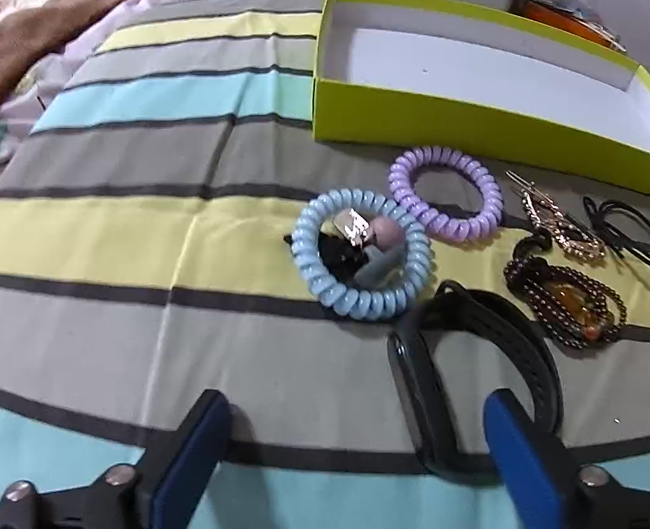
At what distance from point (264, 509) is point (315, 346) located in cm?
5.8

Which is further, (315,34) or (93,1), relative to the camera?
(93,1)

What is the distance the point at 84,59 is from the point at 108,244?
0.40m

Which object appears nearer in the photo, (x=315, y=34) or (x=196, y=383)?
(x=196, y=383)

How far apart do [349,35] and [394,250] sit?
0.20 metres

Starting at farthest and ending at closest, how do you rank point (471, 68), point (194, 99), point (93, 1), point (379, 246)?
point (93, 1) > point (471, 68) > point (194, 99) > point (379, 246)

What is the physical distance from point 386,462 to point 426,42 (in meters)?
0.27

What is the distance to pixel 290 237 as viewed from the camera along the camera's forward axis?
0.15 metres

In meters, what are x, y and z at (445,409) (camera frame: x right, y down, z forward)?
(0.036, 0.043, 0.108)

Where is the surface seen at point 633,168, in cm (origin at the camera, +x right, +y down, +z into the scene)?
(17.3, -5.9, 16.9)

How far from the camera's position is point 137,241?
0.15 meters

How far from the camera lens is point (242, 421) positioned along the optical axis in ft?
0.39

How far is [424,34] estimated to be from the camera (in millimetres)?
260

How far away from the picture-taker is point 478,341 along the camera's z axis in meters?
0.14

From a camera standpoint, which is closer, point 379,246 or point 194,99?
point 379,246

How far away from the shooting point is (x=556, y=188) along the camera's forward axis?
0.18 m

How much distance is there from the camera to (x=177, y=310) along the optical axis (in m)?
0.14

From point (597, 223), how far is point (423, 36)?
7.53 inches

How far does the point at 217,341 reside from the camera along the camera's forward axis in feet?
0.43

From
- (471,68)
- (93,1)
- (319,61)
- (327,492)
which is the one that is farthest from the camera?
(93,1)

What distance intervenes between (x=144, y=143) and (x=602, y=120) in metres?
0.30

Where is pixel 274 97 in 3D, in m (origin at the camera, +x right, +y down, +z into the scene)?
(-0.029, -0.093, 0.205)

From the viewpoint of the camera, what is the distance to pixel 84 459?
4.18 inches
